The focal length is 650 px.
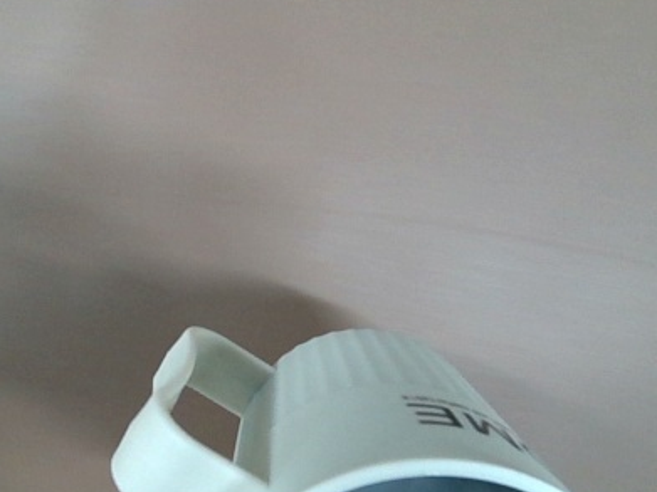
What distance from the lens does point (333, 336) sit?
0.631 feet

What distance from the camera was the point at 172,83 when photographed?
10.09 inches

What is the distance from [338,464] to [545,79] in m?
0.203

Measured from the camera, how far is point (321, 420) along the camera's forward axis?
0.134 metres

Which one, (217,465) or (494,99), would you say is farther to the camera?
(494,99)

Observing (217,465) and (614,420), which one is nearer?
(217,465)

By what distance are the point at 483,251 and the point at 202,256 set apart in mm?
113

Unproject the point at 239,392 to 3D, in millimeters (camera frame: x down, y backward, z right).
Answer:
(41, -179, -25)

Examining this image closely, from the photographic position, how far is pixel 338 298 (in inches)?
10.46

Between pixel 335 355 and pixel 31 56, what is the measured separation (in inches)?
6.92

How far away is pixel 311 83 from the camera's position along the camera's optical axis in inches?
10.27

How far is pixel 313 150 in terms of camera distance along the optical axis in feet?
0.860

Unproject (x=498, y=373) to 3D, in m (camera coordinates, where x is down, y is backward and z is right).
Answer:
(0.053, -0.272, 0.070)

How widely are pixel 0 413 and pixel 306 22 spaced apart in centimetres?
20.2

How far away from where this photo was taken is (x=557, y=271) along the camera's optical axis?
0.893 ft

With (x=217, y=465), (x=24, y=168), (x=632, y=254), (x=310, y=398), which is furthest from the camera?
(x=632, y=254)

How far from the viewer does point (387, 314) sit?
10.53 inches

